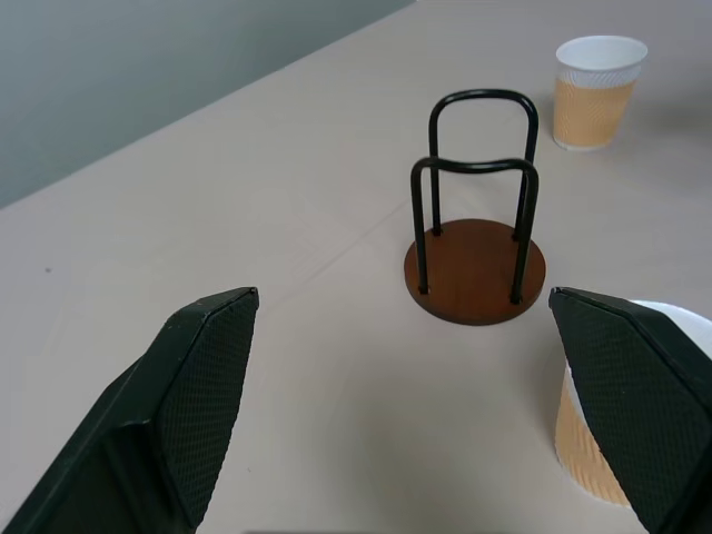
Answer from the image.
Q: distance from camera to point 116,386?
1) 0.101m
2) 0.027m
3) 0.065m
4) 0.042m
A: 3
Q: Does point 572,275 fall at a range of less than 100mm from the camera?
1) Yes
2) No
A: 2
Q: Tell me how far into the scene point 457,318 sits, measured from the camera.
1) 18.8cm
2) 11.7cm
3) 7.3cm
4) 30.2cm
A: 4
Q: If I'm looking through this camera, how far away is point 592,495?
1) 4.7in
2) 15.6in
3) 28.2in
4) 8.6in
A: 4
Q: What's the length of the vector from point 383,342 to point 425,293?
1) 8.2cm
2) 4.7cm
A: 2
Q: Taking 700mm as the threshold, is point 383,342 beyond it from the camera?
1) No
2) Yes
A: 1
